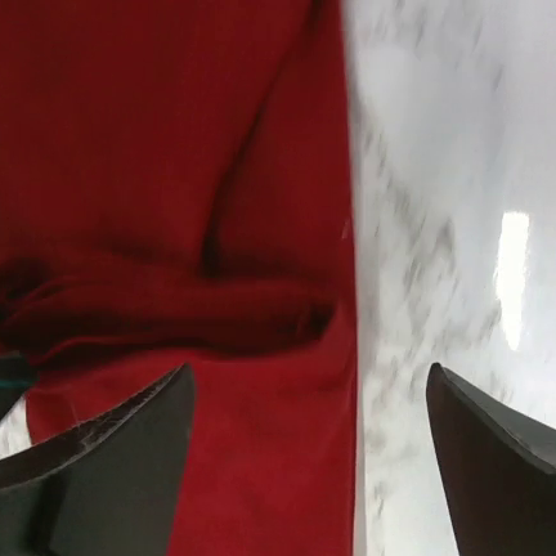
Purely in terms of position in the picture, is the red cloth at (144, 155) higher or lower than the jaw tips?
higher
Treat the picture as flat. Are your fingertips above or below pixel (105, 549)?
above
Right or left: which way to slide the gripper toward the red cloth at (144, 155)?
left
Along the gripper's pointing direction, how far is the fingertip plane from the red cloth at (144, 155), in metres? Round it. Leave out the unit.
0.10
